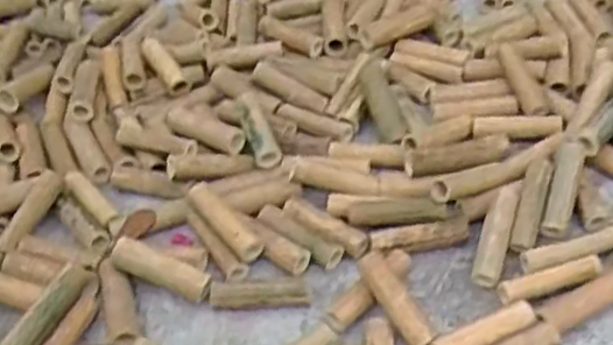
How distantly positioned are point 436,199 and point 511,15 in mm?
745

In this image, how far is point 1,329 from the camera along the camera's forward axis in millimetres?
1394

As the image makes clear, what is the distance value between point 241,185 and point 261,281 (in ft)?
0.732

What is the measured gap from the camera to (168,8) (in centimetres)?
203.2

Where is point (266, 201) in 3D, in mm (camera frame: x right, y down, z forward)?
(-79, 57, 1482)

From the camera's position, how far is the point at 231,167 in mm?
1537

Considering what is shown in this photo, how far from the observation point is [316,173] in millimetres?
1465

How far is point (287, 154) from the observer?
5.137 feet

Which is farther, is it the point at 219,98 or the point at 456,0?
the point at 456,0

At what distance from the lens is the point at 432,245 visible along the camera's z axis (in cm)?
138.9

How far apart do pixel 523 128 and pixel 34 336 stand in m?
1.018

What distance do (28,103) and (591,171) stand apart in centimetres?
125.9

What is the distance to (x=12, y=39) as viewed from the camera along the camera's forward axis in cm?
199.7

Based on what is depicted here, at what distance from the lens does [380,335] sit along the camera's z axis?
1.233 m

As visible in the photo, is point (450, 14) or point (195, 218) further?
point (450, 14)

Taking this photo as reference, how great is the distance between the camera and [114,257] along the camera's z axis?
1.385 metres

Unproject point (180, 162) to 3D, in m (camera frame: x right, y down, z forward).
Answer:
(-0.256, -0.020, 1.533)

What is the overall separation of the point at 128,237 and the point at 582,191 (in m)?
0.857

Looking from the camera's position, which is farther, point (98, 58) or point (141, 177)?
point (98, 58)

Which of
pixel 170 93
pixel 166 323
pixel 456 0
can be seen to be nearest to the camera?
pixel 166 323

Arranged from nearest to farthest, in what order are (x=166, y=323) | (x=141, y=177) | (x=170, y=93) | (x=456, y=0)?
(x=166, y=323) < (x=141, y=177) < (x=170, y=93) < (x=456, y=0)

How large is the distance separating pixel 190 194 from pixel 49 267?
1.080 ft

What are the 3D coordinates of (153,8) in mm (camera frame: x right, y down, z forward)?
(-412, -440, 2052)
